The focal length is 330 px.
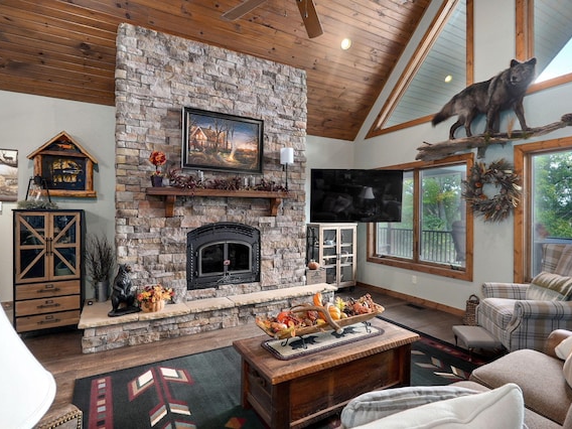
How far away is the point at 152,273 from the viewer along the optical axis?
3.80m

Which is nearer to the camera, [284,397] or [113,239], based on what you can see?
[284,397]

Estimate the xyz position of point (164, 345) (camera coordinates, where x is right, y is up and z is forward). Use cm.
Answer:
(-125, -136, 344)

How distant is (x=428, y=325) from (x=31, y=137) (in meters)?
5.37

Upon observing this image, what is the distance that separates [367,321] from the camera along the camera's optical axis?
2.57 m

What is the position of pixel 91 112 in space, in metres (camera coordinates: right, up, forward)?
(-2.54, 1.34, 4.38)

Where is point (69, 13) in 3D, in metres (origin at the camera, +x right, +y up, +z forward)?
(-2.22, 2.07, 3.46)

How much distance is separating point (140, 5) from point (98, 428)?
153 inches

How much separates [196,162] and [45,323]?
7.96ft

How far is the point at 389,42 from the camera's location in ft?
16.1

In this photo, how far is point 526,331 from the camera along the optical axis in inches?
103

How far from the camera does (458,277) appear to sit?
4394 millimetres

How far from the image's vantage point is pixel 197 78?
404cm

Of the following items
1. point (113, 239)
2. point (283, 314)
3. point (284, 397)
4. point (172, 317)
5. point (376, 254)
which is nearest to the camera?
point (284, 397)

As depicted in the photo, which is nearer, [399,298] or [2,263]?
[2,263]

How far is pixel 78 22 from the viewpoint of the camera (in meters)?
3.55

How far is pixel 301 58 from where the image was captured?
4.66m

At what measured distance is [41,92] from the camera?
4103 mm

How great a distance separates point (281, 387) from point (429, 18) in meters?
5.23

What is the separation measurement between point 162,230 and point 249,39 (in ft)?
8.62

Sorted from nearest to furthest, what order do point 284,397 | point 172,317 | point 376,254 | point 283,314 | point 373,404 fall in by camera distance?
point 373,404 → point 284,397 → point 283,314 → point 172,317 → point 376,254

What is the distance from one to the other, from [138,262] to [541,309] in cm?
393

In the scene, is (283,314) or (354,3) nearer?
(283,314)
